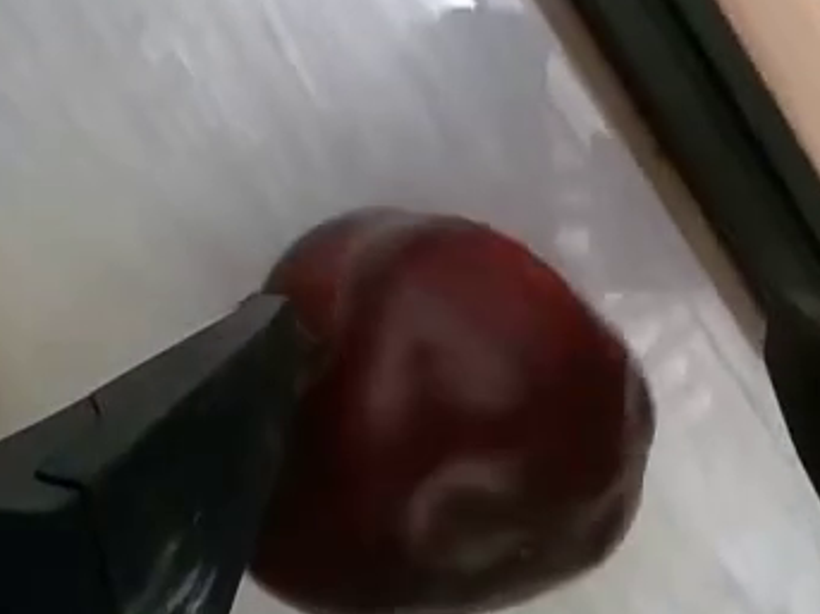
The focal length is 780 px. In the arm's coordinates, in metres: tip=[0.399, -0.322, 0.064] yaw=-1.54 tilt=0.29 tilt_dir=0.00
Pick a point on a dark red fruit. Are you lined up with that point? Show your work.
Dark red fruit: at (450, 412)
Where the gripper would land: (531, 331)
Error right in the picture ≈ -0.011 m
Error up in the picture ≈ -0.009 m
Picture right, in the arm's axes = (cos(yaw), sin(yaw)) = (cos(-1.54), sin(-1.54)) = (0.031, -1.000)
Picture up, in the arm's axes = (-sin(yaw), cos(yaw)) = (1.000, 0.031)
Move = error right × picture right + error up × picture up = -0.011 × (0.031, -1.000) + (-0.009) × (1.000, 0.031) = (-0.009, 0.011) m
Goal = tip + move = (0.399, -0.322) + (-0.009, 0.011) = (0.390, -0.311) m
Distance to move = √((-0.009)² + 0.011²) = 0.014 m
Lined up (within 0.02 m)? 0.014 < 0.02, so yes
